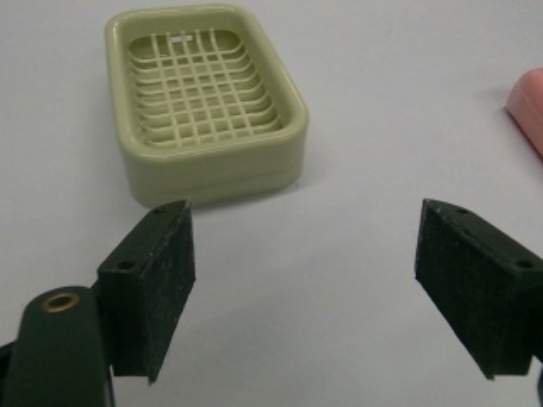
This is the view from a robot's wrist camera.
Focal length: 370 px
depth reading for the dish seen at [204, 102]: 190 millimeters.
